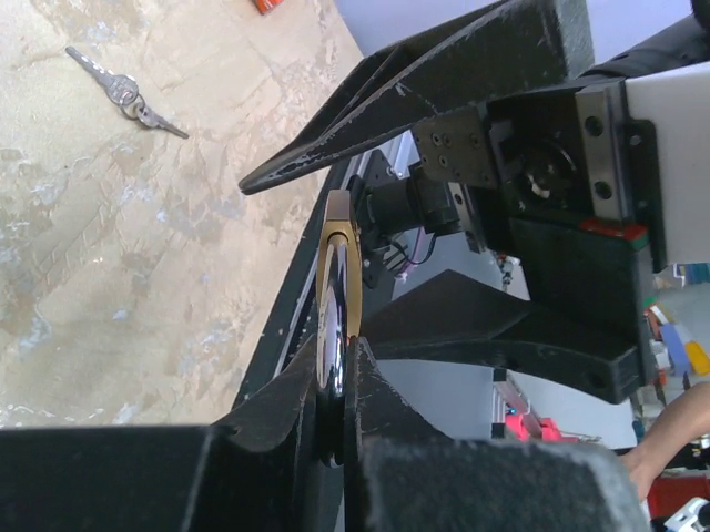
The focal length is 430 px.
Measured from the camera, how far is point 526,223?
15.9 centimetres

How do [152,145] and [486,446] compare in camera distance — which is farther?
[152,145]

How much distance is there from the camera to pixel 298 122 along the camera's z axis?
1.530 feet

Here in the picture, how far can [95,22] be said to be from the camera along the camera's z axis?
289 mm

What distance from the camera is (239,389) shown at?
0.334m

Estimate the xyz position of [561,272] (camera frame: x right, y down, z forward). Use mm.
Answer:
(72, 1, 156)

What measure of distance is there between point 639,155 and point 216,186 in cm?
30.6

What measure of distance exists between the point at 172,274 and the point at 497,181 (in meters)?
0.236

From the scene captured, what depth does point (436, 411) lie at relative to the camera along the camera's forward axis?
605 mm

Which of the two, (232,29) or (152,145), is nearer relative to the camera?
(152,145)

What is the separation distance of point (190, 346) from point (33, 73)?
0.191 meters

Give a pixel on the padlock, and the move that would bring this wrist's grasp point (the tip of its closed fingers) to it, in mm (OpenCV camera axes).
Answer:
(338, 238), offset (0, -35, -2)

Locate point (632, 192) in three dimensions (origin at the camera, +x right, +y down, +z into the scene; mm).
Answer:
(81, -23, 128)

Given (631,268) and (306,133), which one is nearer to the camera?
(631,268)

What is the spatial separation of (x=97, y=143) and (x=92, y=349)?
0.429ft

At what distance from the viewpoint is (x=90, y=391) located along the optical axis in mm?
244

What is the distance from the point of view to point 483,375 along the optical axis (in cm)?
79.4

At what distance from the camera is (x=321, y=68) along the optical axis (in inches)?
20.75
